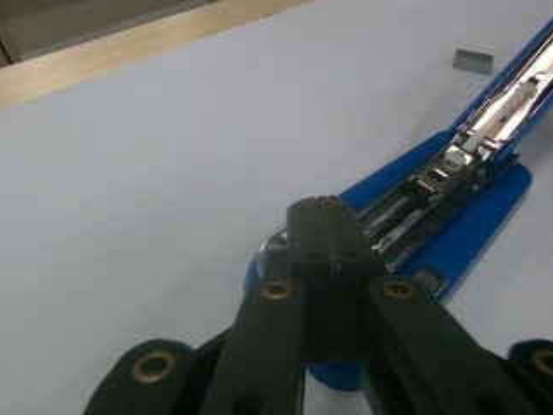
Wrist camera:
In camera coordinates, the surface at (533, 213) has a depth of 16.4 centimeters.
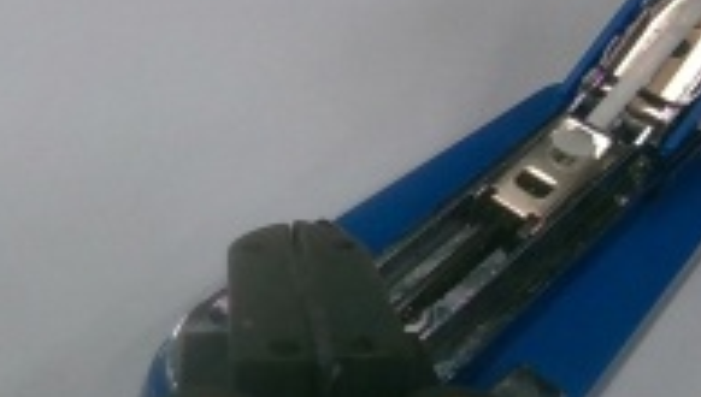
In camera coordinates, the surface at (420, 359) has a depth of 8.1 centimeters.
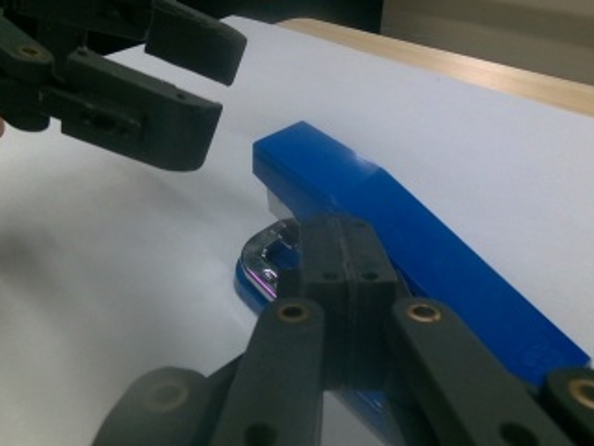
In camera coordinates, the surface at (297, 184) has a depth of 12.1 centimeters.
